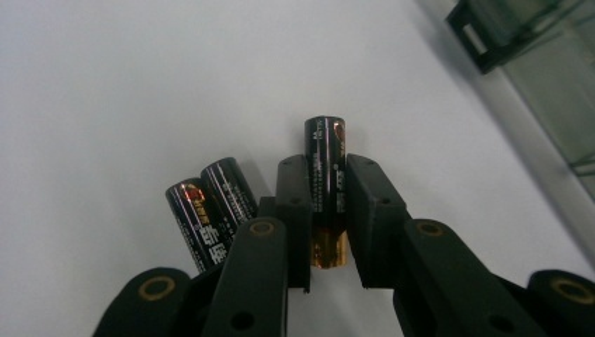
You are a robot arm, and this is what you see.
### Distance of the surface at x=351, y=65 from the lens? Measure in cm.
Roughly 12.4 centimetres.

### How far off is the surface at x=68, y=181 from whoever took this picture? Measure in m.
Roughly 0.121 metres.

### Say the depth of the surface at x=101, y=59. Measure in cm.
Roughly 12.9 centimetres.

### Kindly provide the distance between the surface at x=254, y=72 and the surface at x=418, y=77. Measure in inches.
Roughly 2.6 inches.

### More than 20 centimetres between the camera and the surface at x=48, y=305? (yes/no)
No.

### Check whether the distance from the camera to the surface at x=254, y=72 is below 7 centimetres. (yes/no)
No.

